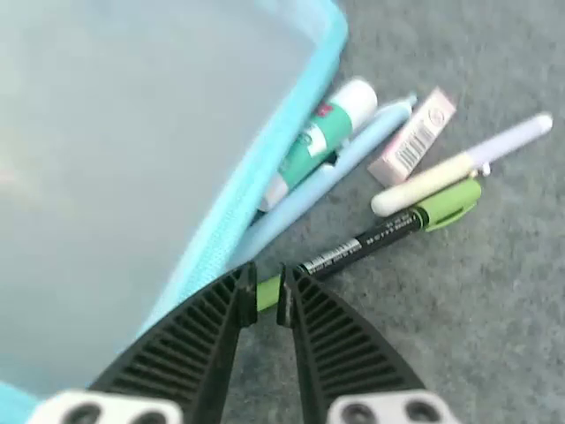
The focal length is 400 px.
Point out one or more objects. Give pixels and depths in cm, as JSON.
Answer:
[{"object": "marker", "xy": [380, 238], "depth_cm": 18.7}]

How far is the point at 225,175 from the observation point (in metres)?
0.179

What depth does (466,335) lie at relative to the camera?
191 mm

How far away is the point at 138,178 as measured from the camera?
0.167 m

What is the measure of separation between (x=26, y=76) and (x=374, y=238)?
165 mm

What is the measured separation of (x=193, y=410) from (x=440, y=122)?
0.189 m

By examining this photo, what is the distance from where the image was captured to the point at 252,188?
0.510 ft

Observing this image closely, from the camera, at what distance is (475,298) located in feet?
0.653

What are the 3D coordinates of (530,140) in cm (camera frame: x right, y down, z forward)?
(14.4, -4.4, 24.1)

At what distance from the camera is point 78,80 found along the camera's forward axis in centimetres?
17.2

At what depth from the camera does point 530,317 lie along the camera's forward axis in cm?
20.5

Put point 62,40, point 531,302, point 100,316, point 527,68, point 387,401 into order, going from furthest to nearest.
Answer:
point 527,68 > point 531,302 > point 62,40 > point 100,316 > point 387,401

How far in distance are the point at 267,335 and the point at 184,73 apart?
125 mm

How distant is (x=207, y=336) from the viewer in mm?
97

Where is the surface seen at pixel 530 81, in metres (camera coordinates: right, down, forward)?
(0.156, -0.085, 0.260)

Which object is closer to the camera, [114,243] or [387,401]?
[387,401]

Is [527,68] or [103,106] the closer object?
[103,106]

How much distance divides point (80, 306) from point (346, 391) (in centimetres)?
11.1
